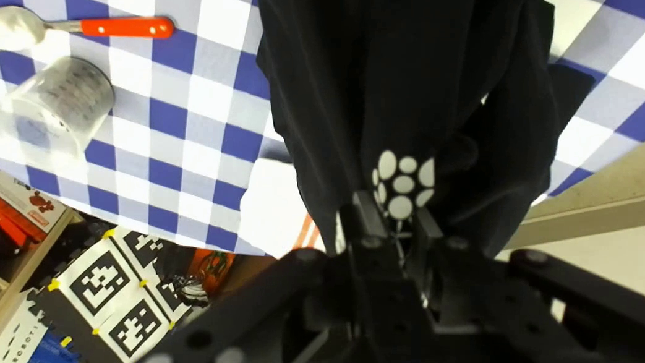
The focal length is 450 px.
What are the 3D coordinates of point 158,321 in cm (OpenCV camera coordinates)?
(-61.5, 52.5, 169.0)

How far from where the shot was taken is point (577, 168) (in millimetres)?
422

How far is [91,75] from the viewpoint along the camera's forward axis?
41.8 cm

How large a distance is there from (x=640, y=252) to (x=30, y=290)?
1.81 m

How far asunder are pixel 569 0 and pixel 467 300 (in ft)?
0.98

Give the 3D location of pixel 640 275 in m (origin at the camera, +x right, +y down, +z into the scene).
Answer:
(0.835, 0.247, 1.241)

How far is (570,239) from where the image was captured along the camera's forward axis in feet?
4.58

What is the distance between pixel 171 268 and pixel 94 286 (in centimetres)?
30.0

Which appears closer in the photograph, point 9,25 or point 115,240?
point 9,25

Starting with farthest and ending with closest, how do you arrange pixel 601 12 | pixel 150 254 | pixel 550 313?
pixel 150 254
pixel 601 12
pixel 550 313

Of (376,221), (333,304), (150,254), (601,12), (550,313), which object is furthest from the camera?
(150,254)

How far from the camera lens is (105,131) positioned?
488mm

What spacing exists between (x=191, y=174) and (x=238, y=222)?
0.290 feet

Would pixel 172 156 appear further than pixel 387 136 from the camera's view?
Yes

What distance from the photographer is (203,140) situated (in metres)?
0.47

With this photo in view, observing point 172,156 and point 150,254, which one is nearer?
point 172,156

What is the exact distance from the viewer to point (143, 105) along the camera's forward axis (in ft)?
1.48

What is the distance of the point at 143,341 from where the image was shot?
1.66 metres

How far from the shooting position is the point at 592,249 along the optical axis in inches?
53.00

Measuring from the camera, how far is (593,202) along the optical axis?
1.42 m

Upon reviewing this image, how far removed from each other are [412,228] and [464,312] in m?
0.05

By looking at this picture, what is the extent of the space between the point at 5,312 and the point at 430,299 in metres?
1.61

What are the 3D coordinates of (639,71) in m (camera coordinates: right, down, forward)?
(0.238, -0.083, 0.351)
